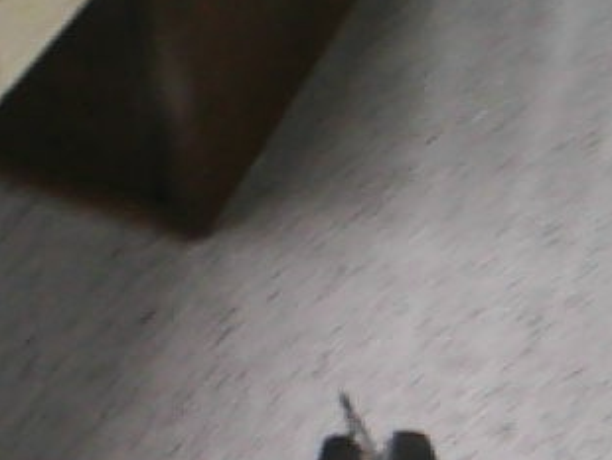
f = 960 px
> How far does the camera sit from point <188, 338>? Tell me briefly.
0.330 m from the camera.
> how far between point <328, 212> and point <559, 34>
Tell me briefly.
Close to 0.157 m.
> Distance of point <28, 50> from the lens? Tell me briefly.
About 0.247 m.
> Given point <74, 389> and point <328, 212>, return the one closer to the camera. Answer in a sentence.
That's point <74, 389>.
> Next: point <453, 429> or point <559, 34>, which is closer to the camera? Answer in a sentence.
Point <453, 429> is closer to the camera.
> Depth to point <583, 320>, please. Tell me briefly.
About 0.335 m from the camera.
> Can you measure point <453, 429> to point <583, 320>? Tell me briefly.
Approximately 0.066 m.
